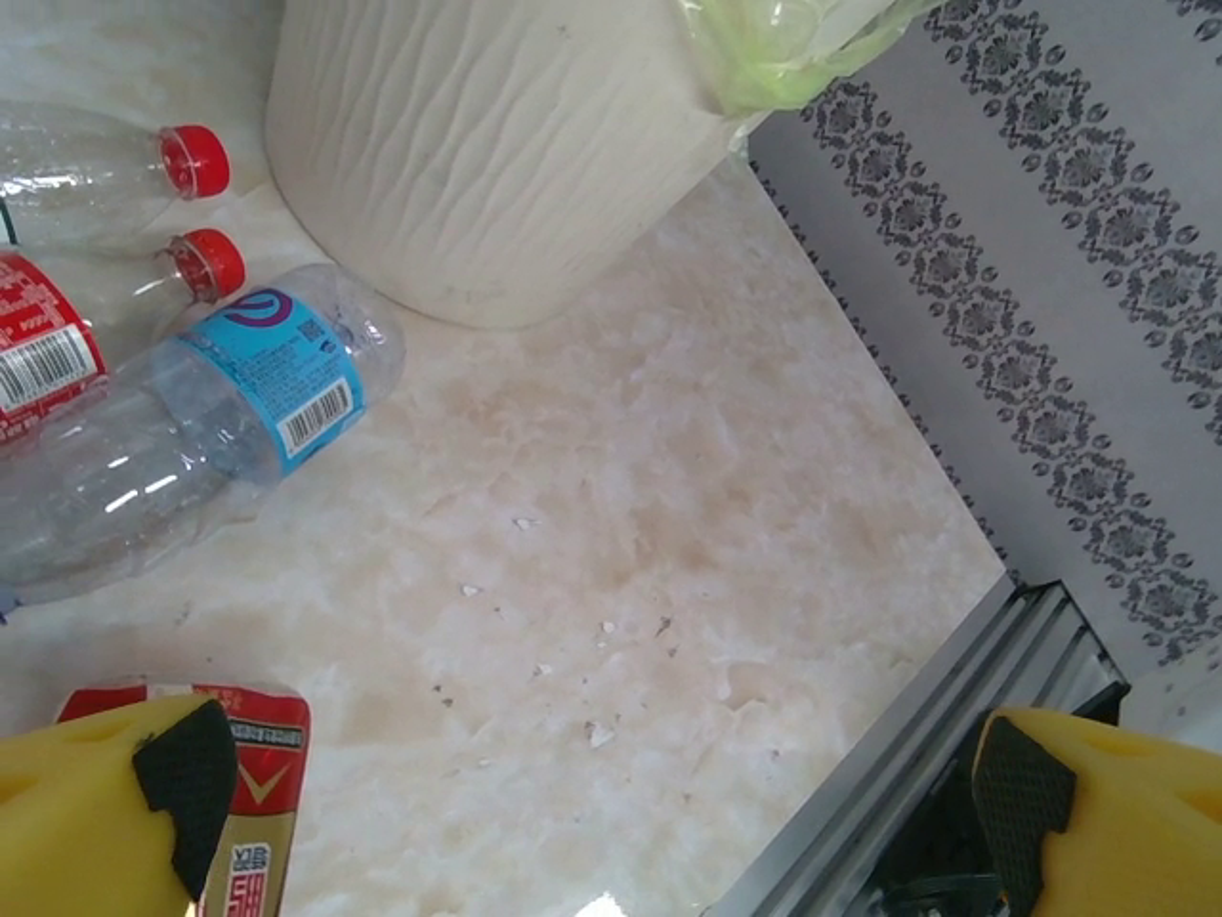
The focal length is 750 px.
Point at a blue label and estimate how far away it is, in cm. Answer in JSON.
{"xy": [270, 342], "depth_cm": 29.0}
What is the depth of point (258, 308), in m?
0.297
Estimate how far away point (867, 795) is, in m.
0.460
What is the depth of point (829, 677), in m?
0.485
